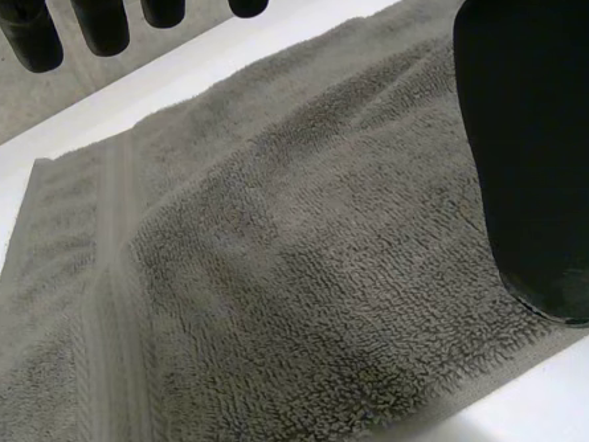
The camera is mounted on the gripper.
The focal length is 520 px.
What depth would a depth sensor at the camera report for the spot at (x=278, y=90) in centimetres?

40.5

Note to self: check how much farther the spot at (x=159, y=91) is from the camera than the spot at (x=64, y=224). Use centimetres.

27.0

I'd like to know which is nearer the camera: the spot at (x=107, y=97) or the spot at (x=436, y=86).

spot at (x=436, y=86)

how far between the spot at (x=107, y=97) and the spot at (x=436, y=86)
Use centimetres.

48.1

